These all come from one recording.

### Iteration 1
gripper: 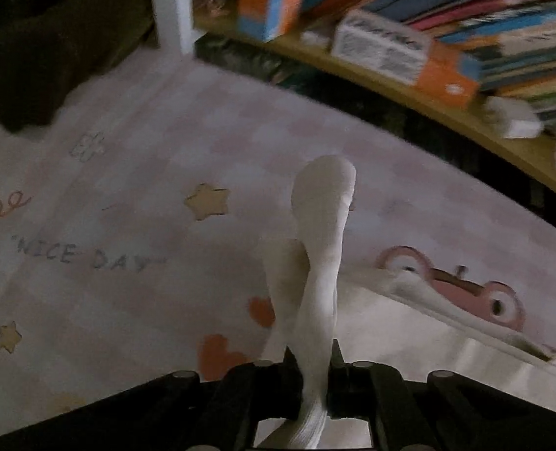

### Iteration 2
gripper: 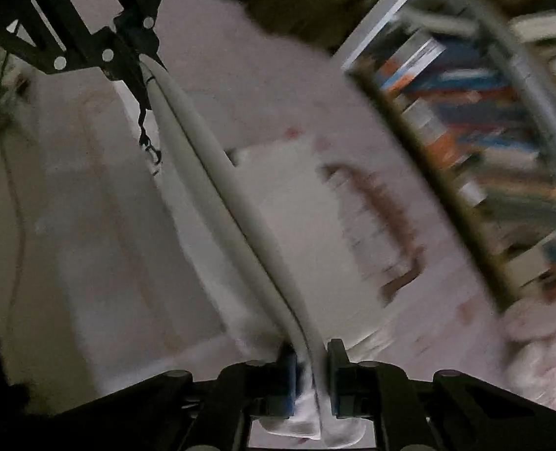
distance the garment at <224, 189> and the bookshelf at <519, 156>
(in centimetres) The vector from the garment at <224, 189> to the bookshelf at <519, 156> has a length of 64 centimeters.
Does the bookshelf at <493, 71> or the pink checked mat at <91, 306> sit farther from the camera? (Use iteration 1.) From the camera's viewpoint, the farther of the bookshelf at <493, 71> and the pink checked mat at <91, 306> is the bookshelf.
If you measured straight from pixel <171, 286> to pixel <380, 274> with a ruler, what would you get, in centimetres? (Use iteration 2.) The actual distance between pixel <171, 286> and pixel <380, 274> is close to 25 centimeters.
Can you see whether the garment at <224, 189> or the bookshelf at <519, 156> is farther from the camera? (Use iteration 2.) Comparing the garment at <224, 189> with the bookshelf at <519, 156>, the object at greater depth is the bookshelf.
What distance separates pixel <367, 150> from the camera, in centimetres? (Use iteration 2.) In camera coordinates, pixel <367, 150> has a depth of 57 centimeters.
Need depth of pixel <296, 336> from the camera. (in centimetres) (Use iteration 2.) From the lens, pixel <296, 336> is about 11 centimeters away.
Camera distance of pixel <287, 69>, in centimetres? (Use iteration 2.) The z-distance from the camera to pixel <287, 69> is 60 centimeters.
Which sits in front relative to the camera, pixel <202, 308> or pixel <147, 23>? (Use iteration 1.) Comparing pixel <202, 308> and pixel <147, 23>, the smaller distance from the camera belongs to pixel <202, 308>.
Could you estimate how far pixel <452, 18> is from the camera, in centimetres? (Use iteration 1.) The distance from the camera to pixel <452, 18> is 29 centimeters.
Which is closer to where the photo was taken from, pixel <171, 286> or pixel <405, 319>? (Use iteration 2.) Of the two, pixel <171, 286> and pixel <405, 319>, the one nearest the camera is pixel <171, 286>.
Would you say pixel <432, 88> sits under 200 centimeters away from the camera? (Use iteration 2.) yes
